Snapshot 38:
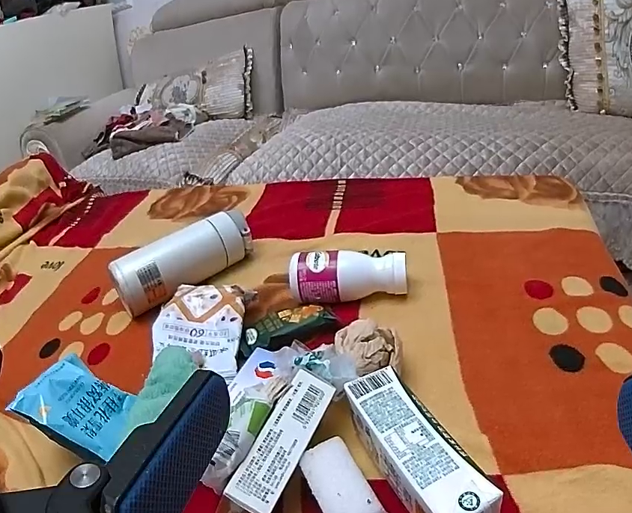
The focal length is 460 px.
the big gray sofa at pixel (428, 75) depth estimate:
60.6 inches
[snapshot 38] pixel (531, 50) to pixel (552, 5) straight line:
7.5 inches
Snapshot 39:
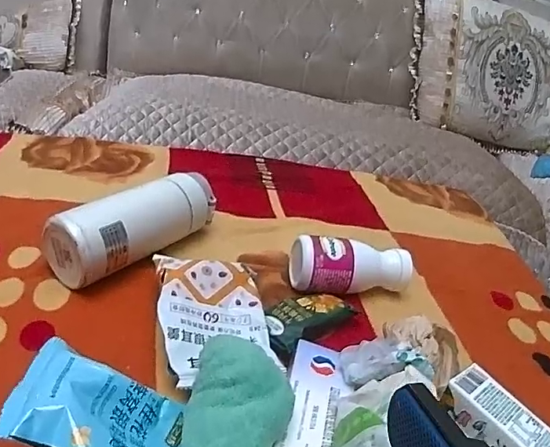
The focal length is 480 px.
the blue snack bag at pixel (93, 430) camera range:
7.6 inches
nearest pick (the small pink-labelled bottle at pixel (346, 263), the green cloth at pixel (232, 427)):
the green cloth
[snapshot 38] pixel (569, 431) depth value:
10.2 inches
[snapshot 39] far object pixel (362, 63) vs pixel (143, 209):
pixel (362, 63)
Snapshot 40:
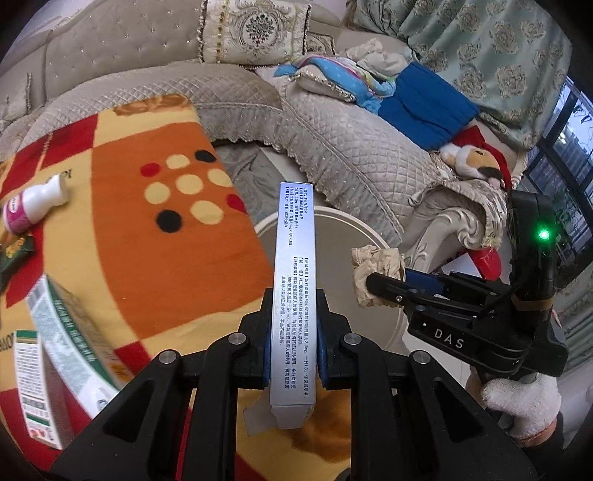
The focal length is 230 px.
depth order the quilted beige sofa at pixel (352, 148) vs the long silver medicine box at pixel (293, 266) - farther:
the quilted beige sofa
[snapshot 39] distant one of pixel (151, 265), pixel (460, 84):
pixel (460, 84)
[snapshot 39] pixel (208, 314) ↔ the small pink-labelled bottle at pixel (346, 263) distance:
5.2 inches
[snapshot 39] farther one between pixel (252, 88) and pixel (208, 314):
pixel (252, 88)
